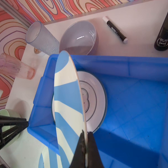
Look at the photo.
(1) Say the depth of the surface at (51, 102). In m, please. Number only.
Solution: 0.344
(2) Report the depth value at the bluish tumbler at pixel (42, 39). In m, please. Number only.
Solution: 0.330
(3) distance from the bluish tumbler at pixel (42, 39) to the pink tumbler at pixel (14, 66) (m)? Number only.
Solution: 0.191
(4) depth from camera for the pink tumbler at pixel (14, 66)
In m, please. Number only.
Solution: 0.416
(5) Estimate the extra distance from the camera to the lavender bowl at pixel (79, 38) compared with the marker at pixel (115, 29). In m, please. Number only.
Solution: 0.076
(6) Give me the depth of the surface at (86, 7). In m, please. Number only.
Solution: 0.440
